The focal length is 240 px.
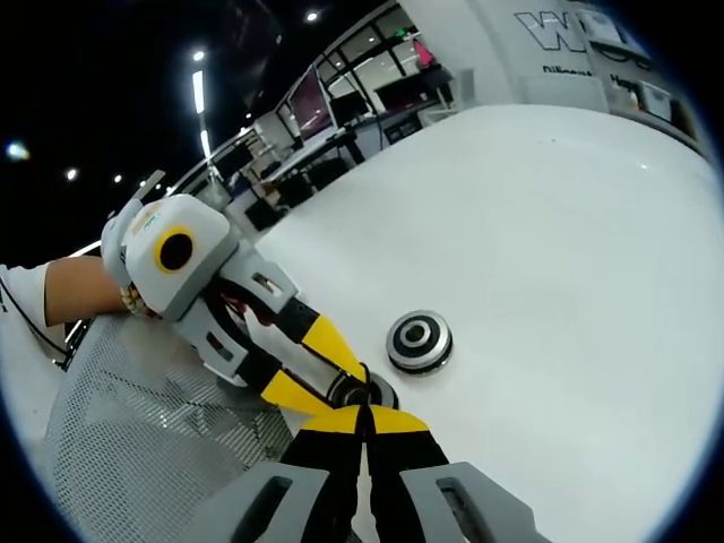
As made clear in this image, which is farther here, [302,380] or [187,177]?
[187,177]

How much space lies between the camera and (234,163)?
299.5 cm

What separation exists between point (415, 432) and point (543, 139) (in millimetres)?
548

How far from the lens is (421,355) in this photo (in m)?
0.14

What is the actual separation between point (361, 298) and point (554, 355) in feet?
0.57

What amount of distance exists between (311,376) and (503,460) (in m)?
0.16

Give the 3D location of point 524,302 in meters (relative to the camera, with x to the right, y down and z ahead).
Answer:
(0.116, 0.012, 0.147)

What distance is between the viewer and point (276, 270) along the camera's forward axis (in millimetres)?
151

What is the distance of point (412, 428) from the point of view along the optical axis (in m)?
0.08

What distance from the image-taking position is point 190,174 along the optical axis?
3.93m

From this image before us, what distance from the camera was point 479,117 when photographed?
600mm

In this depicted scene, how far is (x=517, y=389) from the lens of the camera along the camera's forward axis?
0.11m

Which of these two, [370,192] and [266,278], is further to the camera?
[370,192]

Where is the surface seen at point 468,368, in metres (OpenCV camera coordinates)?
(0.066, 0.052, 0.137)

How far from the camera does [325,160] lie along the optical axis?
2.50 m

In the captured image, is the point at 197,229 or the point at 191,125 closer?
the point at 197,229

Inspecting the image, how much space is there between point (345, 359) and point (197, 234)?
0.11 m
